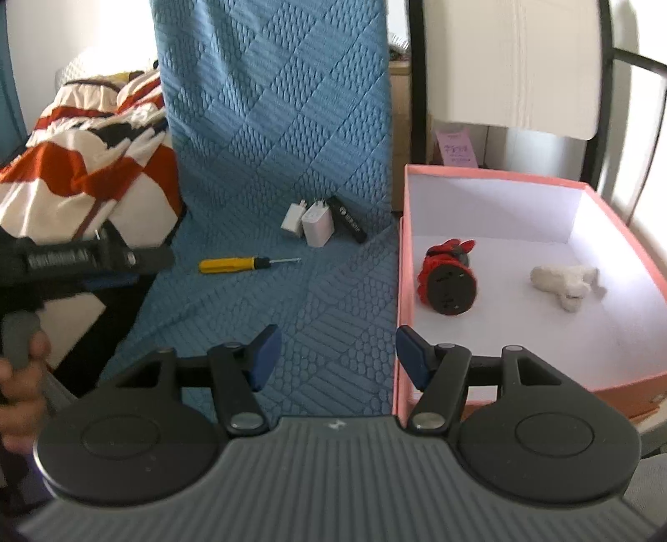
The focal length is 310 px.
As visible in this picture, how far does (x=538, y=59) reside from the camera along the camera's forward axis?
10.85 inches

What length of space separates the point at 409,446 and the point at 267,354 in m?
0.063

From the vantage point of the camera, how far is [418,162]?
1.295ft

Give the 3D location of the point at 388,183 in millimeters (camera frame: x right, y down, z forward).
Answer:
(67, -109, 417)

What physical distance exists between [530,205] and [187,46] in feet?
1.810

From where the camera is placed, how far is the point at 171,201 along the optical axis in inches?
17.61

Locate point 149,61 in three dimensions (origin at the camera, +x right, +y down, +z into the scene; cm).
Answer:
(-94.1, -98.4, 105.2)

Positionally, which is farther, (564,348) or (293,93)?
(293,93)

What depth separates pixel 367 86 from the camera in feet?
1.116

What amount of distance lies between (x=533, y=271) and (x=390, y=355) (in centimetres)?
21.5

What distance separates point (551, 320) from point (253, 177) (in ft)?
1.500

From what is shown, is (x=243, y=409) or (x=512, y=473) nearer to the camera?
(x=512, y=473)

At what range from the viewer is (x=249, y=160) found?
42.6 cm

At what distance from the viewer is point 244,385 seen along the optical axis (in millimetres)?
71

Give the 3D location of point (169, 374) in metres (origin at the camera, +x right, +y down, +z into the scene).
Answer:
(-0.047, 0.031, 0.071)

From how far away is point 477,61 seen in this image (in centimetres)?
30.0

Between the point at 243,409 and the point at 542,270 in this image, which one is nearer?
the point at 243,409

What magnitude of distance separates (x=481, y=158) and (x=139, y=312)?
1403 millimetres

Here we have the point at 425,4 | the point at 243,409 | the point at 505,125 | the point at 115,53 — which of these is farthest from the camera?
the point at 115,53

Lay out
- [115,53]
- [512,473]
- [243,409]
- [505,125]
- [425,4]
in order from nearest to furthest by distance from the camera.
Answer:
[512,473]
[243,409]
[425,4]
[505,125]
[115,53]

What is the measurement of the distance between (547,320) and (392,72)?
370 mm

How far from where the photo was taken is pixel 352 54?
0.318 meters

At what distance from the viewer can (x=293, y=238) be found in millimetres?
471
